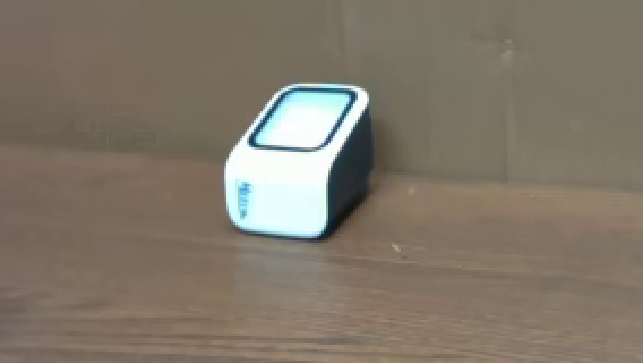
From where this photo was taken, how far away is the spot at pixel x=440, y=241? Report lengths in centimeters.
54.7 cm.
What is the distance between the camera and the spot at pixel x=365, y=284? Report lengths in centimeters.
50.2 cm.
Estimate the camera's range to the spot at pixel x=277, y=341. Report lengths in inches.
18.0 in.
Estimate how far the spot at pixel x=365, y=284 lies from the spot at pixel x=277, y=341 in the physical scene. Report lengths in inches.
3.0 in.
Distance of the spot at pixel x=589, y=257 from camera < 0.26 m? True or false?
False.
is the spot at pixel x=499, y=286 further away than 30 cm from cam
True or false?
True.
